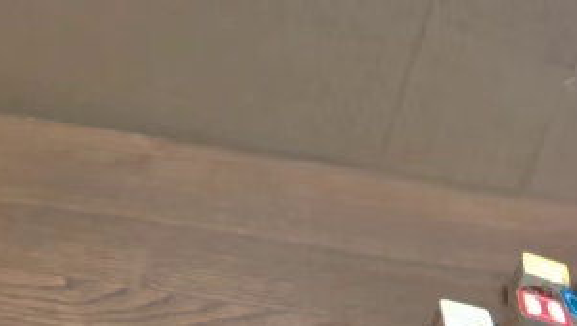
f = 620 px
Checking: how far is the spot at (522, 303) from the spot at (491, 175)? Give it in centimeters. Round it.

Around 26 centimeters

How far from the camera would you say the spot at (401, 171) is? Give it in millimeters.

Around 650 millimeters

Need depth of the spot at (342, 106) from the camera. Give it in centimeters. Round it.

Around 62 centimeters

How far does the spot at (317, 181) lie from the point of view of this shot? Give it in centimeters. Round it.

Around 60 centimeters

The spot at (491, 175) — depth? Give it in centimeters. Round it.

Around 66 centimeters

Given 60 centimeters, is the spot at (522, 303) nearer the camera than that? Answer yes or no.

Yes

